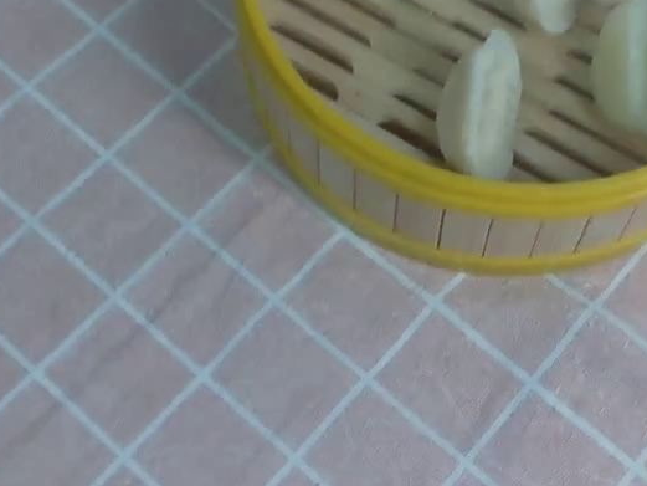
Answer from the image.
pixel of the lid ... not found
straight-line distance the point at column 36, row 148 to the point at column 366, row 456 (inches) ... 7.4
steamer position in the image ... column 512, row 211
